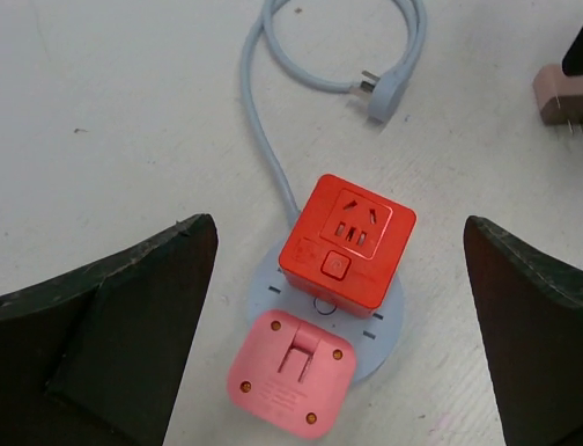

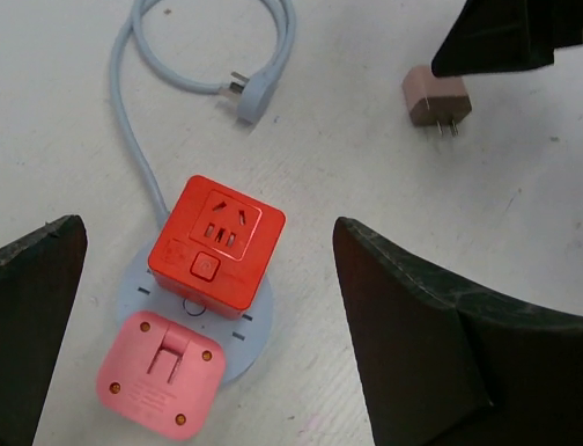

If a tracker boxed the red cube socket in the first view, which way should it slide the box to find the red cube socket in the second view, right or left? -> left
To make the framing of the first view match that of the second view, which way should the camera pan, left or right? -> right
